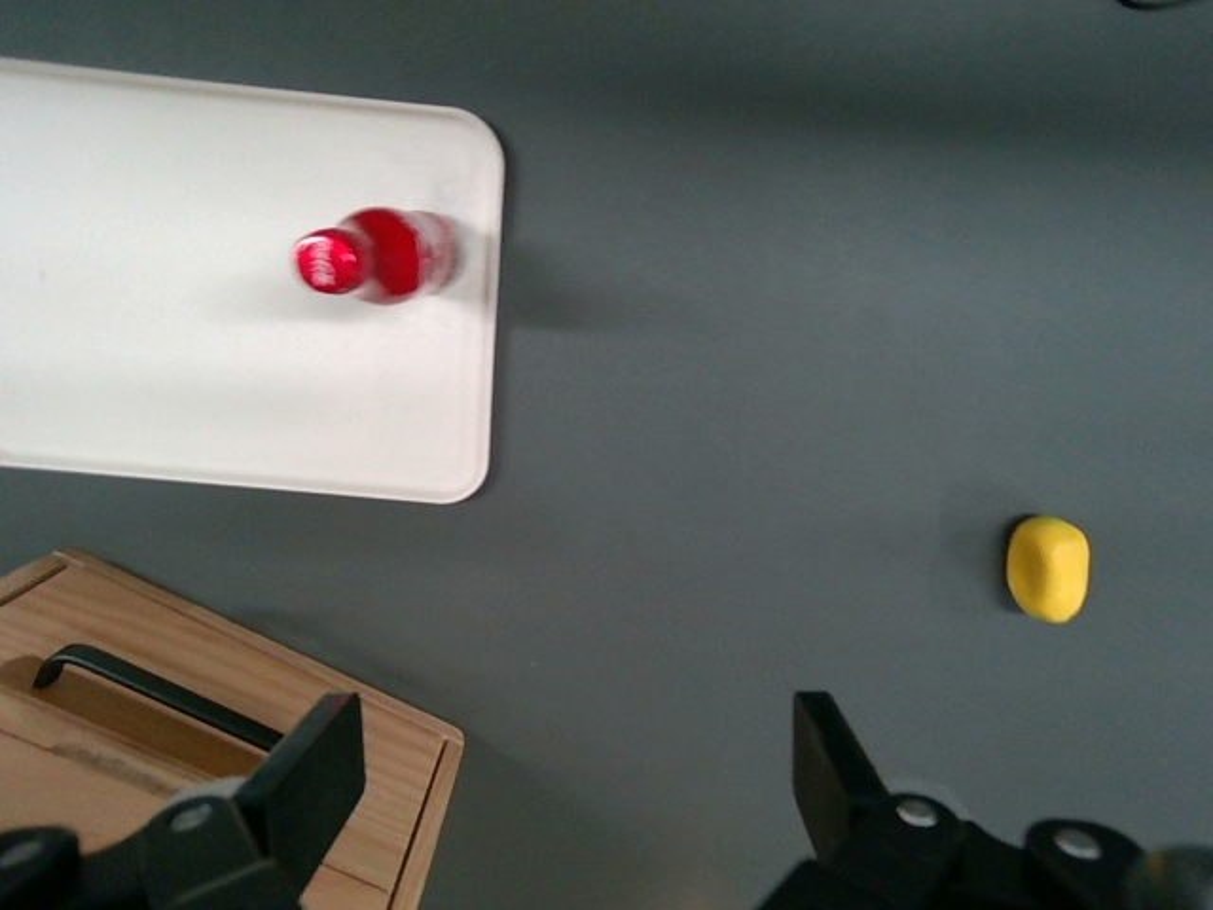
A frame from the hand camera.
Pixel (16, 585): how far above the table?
approximately 6.0 cm
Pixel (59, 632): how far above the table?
approximately 8.5 cm
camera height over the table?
approximately 51.6 cm
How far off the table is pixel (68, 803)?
approximately 18.8 cm
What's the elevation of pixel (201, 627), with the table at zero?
approximately 2.3 cm
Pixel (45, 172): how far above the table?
approximately 0.0 cm
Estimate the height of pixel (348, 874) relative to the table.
approximately 16.8 cm
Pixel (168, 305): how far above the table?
approximately 0.0 cm
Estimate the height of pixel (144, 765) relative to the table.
approximately 15.2 cm
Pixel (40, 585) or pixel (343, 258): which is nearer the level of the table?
pixel (40, 585)
